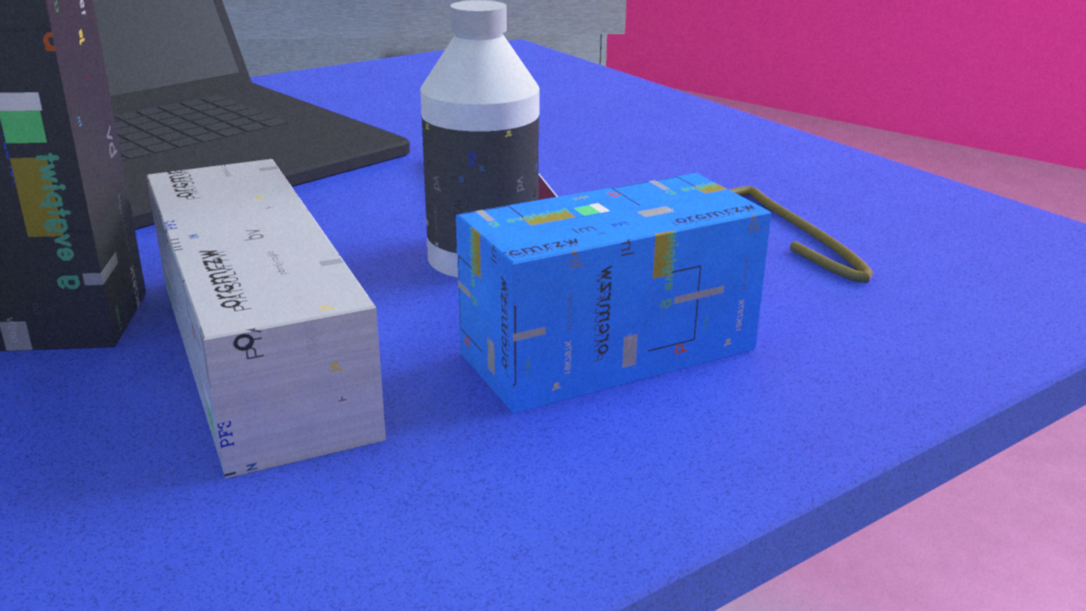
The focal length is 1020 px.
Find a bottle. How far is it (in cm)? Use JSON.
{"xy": [476, 127], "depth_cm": 54.6}
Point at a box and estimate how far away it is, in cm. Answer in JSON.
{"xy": [266, 317], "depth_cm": 40.1}
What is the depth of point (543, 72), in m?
1.018
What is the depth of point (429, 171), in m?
0.573
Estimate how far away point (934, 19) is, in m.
3.137
